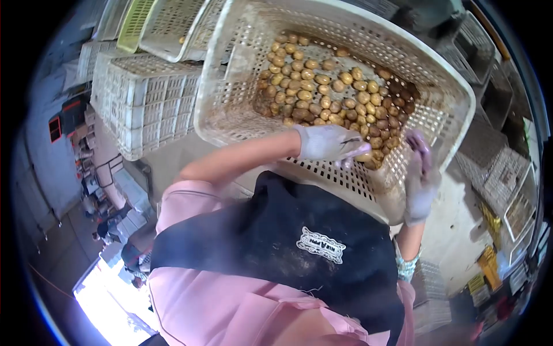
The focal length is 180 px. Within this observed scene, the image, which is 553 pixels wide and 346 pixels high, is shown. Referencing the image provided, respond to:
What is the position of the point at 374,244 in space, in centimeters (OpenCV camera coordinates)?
(13.2, 9.4, 22.6)

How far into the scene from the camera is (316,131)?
26.9cm

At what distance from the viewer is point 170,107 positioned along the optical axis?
497mm

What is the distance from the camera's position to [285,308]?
0.452ft

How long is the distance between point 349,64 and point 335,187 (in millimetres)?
390

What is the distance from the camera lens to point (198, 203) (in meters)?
0.230

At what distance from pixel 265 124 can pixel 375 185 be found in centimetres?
37.0

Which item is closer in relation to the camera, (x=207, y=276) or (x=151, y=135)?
(x=207, y=276)

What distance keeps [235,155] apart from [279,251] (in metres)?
0.172

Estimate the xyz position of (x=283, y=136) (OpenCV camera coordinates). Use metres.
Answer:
(-0.003, -0.069, 0.275)

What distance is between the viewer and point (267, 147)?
0.275 metres

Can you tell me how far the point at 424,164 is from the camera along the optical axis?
21.6cm

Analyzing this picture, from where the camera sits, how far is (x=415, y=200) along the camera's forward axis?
24.1 cm

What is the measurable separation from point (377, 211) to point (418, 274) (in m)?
1.930

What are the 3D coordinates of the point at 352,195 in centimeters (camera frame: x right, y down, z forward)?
(14.2, 3.1, 35.4)

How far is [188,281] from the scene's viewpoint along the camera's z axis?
14.0cm

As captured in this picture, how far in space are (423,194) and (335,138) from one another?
0.591ft

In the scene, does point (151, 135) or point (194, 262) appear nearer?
point (194, 262)

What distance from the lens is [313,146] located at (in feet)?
0.865

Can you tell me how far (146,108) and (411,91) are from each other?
31.80 inches
